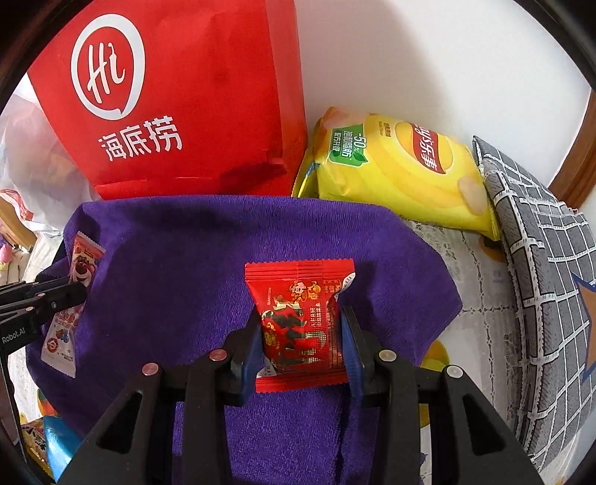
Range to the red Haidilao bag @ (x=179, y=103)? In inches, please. 3.7 inches
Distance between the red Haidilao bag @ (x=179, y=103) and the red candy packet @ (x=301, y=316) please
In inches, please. 5.2 inches
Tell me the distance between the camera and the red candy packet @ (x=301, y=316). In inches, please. 4.0 inches
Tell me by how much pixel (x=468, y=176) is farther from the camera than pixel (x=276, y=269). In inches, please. 1.8 inches
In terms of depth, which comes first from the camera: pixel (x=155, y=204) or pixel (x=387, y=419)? Pixel (x=387, y=419)
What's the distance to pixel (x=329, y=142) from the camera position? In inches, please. 6.2 inches
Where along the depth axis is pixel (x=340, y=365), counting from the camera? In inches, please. 4.1 inches
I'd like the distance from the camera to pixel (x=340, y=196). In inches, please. 6.2 inches
